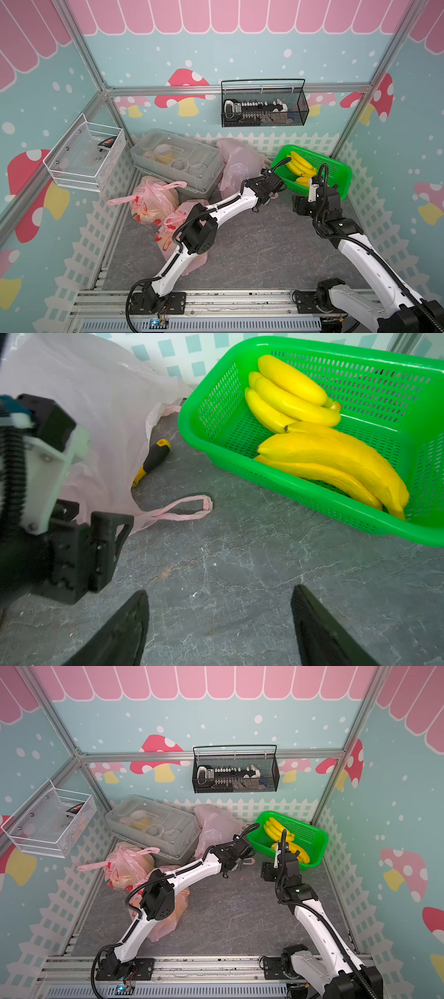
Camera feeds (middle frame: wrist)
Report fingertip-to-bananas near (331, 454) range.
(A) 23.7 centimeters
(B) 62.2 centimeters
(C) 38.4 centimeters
(A) 23.7 centimeters
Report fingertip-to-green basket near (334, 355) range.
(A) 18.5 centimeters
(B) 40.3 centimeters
(B) 40.3 centimeters
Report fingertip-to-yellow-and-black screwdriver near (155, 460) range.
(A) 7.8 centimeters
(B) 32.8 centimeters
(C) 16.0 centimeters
(B) 32.8 centimeters
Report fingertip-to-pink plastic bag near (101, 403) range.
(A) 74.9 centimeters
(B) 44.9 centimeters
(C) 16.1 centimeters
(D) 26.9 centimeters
(D) 26.9 centimeters
